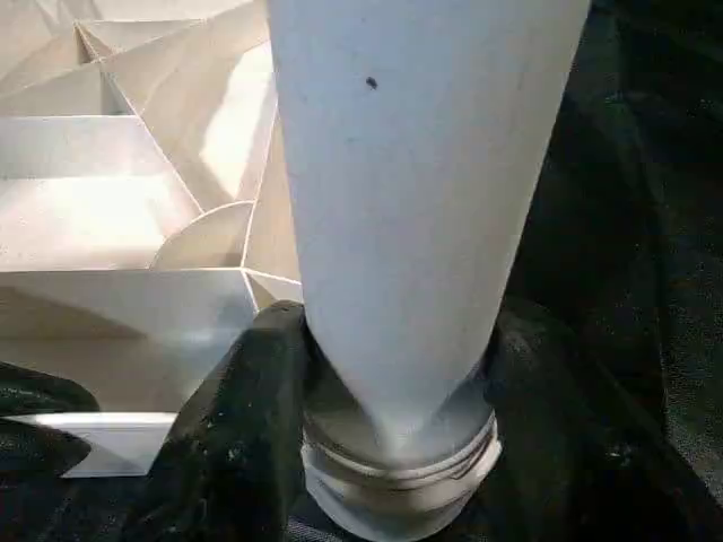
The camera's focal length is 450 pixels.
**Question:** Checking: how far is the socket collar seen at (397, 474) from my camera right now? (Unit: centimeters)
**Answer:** Roughly 9.8 centimeters

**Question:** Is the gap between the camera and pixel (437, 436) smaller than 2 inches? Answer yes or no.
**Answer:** No

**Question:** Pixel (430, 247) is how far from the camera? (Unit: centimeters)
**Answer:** Roughly 6.4 centimeters

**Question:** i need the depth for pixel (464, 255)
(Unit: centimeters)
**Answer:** Roughly 6.7 centimeters

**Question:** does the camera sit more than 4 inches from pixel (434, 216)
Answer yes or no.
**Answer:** No

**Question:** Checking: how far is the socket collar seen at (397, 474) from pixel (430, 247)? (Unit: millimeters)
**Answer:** Roughly 58 millimeters

